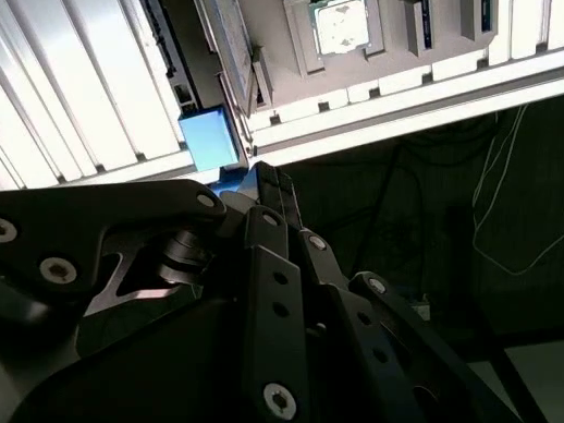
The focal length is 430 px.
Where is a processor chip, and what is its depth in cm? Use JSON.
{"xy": [340, 16], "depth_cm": 28.6}
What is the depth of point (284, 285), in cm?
9.4
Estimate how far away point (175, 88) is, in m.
0.184
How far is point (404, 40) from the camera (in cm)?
30.1
